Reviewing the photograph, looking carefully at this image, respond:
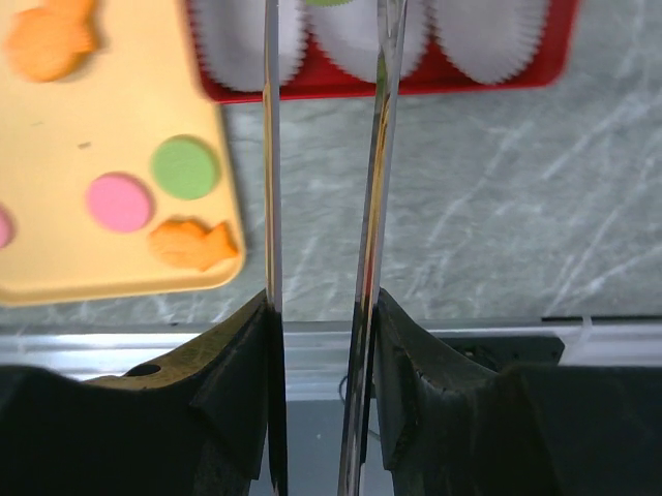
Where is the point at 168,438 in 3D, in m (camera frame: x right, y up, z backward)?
(-0.024, -0.027, -0.056)

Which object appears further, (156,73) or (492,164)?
(492,164)

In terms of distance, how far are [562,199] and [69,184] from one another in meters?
0.376

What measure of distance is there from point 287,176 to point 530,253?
0.715ft

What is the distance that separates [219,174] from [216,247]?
0.185 ft

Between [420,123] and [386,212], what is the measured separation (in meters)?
0.071

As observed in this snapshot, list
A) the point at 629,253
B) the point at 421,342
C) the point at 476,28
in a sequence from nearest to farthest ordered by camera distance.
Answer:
1. the point at 421,342
2. the point at 476,28
3. the point at 629,253

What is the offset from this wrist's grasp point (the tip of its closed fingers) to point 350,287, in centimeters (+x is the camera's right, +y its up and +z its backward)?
(1.5, -1.8, -20.5)

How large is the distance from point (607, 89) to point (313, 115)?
0.690 ft

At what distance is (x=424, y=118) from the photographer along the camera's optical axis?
288mm

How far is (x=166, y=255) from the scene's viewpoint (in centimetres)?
30.1

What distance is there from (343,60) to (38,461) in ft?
0.887

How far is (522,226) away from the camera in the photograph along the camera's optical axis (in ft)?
1.106

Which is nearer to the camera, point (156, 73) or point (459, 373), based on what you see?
point (459, 373)

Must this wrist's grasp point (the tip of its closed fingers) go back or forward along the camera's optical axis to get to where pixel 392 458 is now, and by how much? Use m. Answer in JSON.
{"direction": "back", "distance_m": 0.066}

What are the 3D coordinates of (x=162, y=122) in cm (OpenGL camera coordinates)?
(-11.9, 8.3, -27.3)

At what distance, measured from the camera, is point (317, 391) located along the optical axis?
0.410 m

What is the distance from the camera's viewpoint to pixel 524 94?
0.285 m

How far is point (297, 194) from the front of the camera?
308 millimetres

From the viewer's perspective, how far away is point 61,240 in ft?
1.010

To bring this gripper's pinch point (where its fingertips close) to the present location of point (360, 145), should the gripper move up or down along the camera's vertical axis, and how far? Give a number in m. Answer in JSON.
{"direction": "up", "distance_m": 0.091}

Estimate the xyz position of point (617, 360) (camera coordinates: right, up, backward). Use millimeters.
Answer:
(292, -120, -423)

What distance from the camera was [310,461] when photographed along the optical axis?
461mm

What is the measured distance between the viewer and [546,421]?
3.1 cm

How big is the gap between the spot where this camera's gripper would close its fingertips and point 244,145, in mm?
175

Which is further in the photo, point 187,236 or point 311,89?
point 187,236

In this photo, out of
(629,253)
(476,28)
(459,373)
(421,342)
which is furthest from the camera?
(629,253)
